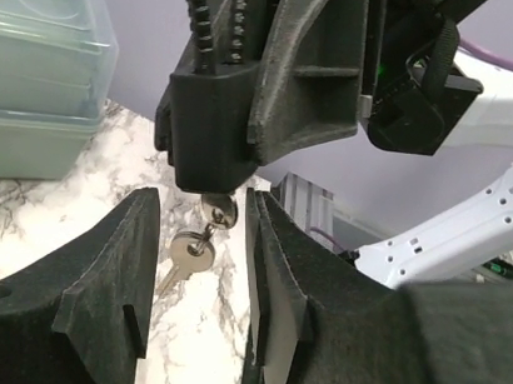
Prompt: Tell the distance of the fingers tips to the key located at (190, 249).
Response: 15 mm

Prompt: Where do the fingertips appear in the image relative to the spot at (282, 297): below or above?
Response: above

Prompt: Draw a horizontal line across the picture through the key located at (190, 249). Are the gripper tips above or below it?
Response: above

